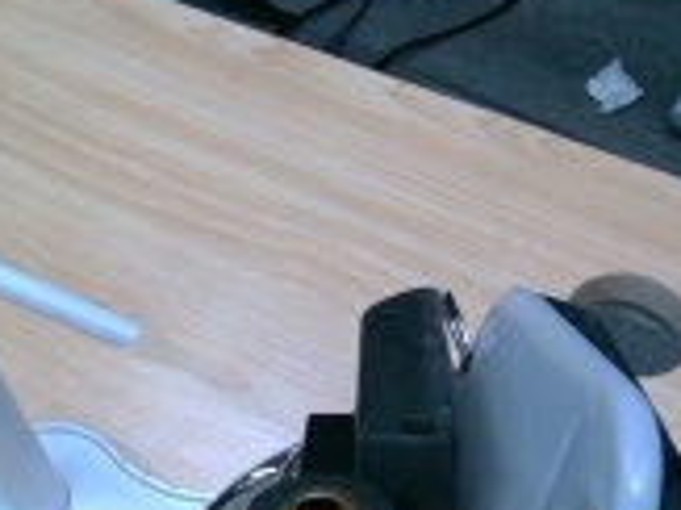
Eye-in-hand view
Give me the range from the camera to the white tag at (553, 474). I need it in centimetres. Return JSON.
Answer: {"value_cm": 7.9}
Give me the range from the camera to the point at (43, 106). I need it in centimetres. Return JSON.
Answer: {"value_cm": 44.0}
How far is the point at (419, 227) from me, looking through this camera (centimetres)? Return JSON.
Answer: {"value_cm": 37.6}
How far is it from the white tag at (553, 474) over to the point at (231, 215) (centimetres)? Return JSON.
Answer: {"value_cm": 31.7}
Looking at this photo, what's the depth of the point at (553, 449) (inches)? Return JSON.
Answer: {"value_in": 3.2}
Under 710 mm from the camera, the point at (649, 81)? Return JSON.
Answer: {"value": false}
